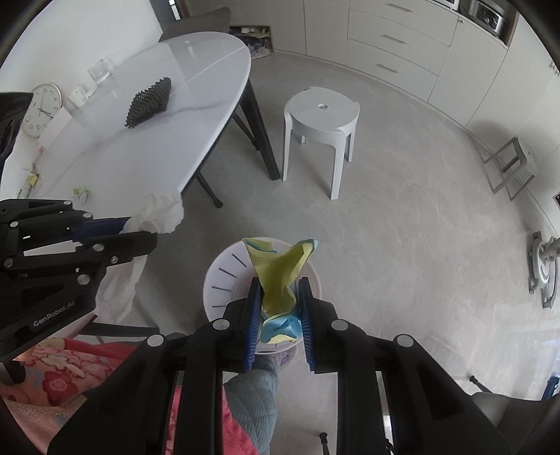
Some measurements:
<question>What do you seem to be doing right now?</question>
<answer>Holding up a crumpled, colourful item</answer>
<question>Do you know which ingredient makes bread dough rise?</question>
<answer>Yeast</answer>
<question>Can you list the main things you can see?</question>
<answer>I can see a white table, stools, a round clock, white drawers, a grey floor, some red patterned fabric and black gripper parts.</answer>
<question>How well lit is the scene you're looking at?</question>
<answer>Brightly and fairly evenly lit</answer>
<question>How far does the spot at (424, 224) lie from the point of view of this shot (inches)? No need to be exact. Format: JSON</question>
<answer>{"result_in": 38}</answer>
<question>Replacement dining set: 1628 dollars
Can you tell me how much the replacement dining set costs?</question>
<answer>The replacement dining set costs 1628 dollars.</answer>
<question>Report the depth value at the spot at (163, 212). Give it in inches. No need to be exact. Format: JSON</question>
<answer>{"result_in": 5}</answer>
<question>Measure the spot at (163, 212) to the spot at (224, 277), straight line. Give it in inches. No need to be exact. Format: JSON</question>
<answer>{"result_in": 16}</answer>
